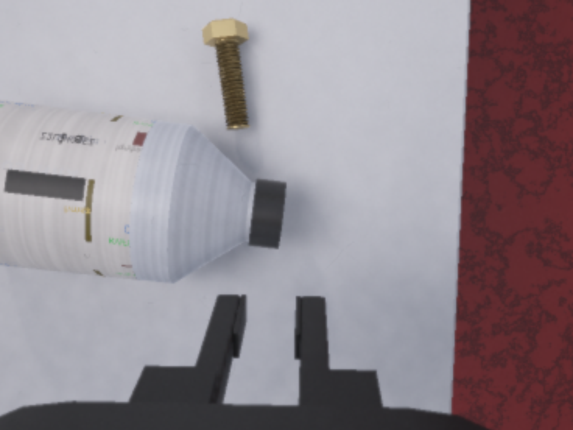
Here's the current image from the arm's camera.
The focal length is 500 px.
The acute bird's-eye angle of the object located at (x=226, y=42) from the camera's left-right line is 83°.
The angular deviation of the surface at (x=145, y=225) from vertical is 78°.
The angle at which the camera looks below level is 85°.
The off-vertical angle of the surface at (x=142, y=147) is 51°.
